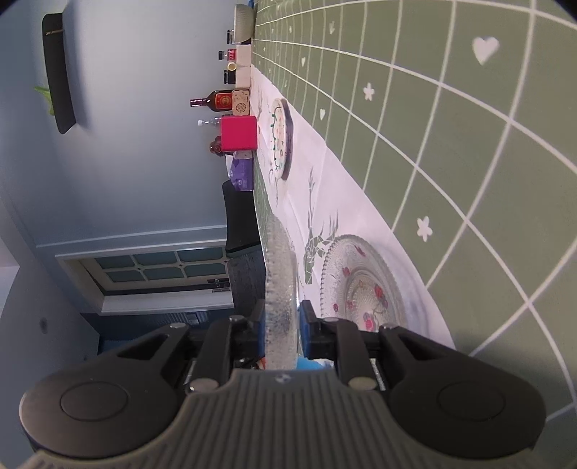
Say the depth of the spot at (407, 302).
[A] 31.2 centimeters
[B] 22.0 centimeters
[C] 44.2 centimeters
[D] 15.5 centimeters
D
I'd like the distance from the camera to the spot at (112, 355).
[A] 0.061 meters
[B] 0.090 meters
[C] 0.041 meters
A
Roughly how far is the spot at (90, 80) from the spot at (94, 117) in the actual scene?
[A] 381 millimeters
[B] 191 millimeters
B
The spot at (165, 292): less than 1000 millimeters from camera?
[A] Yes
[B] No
B
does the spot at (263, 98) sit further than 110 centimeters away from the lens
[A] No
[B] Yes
A
